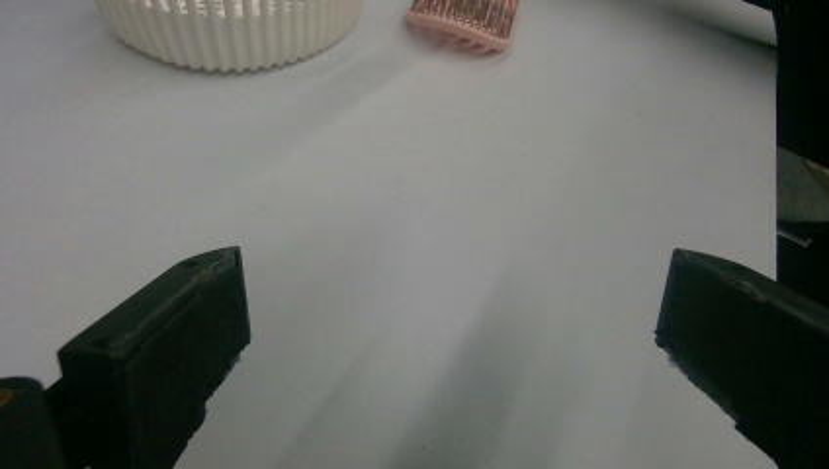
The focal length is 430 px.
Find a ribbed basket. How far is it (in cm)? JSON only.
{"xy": [212, 34], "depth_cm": 19.8}
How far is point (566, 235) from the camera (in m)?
0.193
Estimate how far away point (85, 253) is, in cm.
14.9
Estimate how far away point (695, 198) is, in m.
0.226
